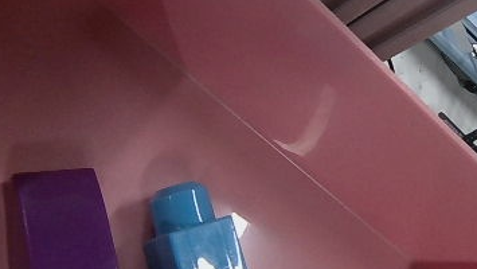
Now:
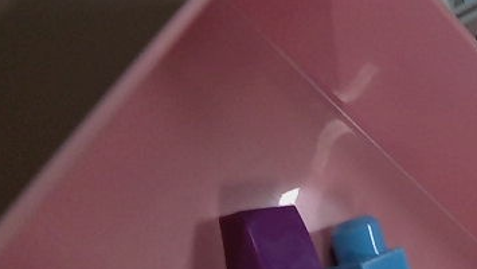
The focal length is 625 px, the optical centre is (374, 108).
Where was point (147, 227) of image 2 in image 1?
out of view
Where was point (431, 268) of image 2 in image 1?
[292, 243]
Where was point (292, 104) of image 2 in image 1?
[121, 63]
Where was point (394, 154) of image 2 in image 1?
[245, 118]
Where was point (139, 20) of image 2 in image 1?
out of view
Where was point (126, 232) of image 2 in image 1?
out of view
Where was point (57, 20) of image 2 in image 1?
out of view
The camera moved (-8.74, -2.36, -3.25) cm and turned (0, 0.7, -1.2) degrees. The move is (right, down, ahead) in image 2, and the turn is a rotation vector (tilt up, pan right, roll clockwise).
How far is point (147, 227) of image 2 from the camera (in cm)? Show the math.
Same point in image 1: out of view, so can't triangulate
Depth by eye: about 28.2 cm
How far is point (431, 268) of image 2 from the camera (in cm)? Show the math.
Same point in image 1: (292, 243)
Lens distortion: small
With the camera's turn undone = (292, 243) rotated by (0, -0.7, 1.2) degrees = (281, 241)
Shift in x = 281 - 431 = -150 px
Pixels from centre = 281 - 374 = -93 px
Depth = (focal length * move right - pixels from centre * move ahead) / shift = (625 * (-8.74) - (-93) * (-3.25)) / (-150) = (-5462.5 - 302.25) / (-150) = -5764.75 / (-150) = 38.4 cm
